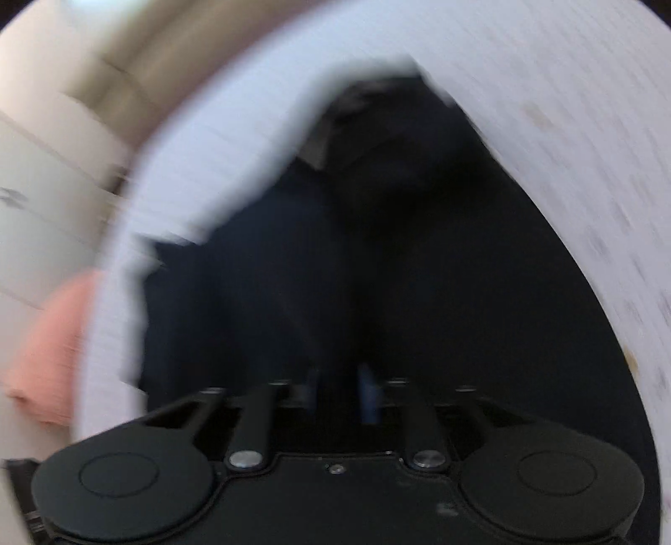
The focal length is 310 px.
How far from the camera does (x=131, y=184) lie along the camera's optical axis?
1.028 meters

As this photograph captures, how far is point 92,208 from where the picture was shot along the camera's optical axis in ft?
4.687

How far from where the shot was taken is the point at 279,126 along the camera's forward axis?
0.514 meters

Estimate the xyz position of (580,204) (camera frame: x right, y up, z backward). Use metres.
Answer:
(0.214, 0.080, -0.204)

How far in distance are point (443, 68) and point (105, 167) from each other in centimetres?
201.3

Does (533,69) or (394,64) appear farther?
(394,64)

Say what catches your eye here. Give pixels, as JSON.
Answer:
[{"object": "bed", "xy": [587, 146]}]

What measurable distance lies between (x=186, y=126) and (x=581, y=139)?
1.141 meters

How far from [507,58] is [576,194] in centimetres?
27.8

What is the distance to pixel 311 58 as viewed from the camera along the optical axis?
606 mm

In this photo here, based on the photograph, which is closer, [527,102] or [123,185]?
[527,102]

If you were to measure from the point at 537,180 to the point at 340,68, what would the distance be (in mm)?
474

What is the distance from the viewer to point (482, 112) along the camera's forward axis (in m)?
0.294

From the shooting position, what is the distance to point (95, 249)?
139.3 cm

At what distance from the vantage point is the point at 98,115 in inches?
39.46

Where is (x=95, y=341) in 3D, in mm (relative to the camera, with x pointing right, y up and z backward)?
(-645, -122, -646)

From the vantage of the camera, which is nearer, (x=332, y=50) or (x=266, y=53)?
(x=332, y=50)

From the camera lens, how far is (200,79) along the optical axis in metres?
1.009
